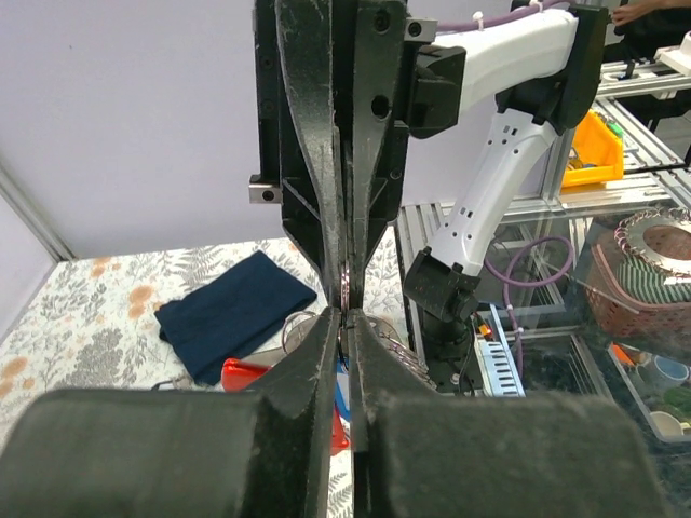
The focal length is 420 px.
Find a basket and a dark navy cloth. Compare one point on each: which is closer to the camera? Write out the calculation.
Basket: at (598, 146), depth ≈ 84.6 cm
Dark navy cloth: at (231, 315), depth ≈ 67.3 cm
Compare the depths: 67.3 < 84.6
Answer: dark navy cloth
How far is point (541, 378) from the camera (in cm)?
55.5
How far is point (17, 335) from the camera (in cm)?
73.8
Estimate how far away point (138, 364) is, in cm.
65.7
